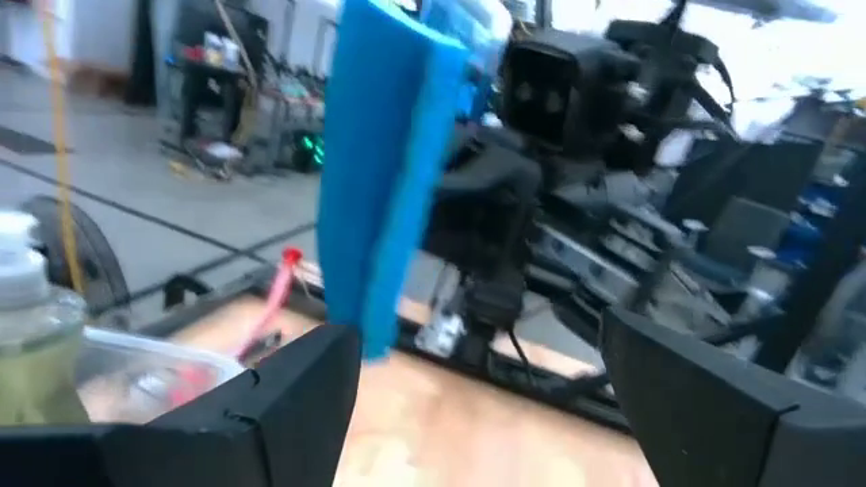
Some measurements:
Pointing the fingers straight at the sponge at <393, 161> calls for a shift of 21 mm left and 38 mm up.
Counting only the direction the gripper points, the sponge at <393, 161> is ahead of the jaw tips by 14 mm.
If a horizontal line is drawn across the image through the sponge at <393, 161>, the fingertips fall below it.
